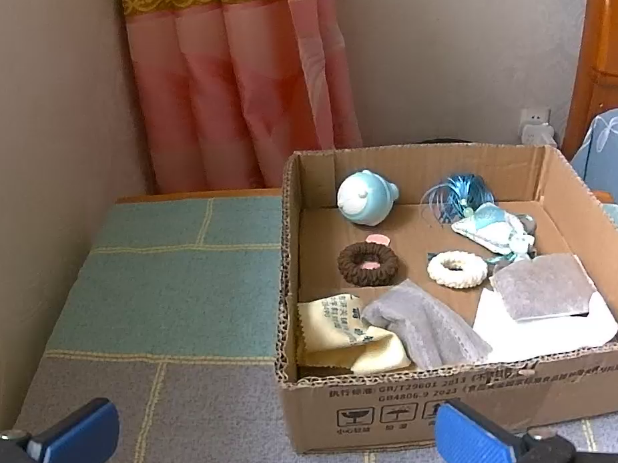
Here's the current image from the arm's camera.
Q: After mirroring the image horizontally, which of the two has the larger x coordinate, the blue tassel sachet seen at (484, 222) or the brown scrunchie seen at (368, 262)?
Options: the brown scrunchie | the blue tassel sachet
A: the brown scrunchie
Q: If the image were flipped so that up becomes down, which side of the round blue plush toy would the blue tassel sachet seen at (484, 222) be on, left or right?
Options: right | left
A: right
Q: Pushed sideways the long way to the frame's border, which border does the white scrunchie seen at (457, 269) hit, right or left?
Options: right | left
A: left
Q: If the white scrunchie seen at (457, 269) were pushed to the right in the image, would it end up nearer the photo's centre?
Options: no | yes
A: no
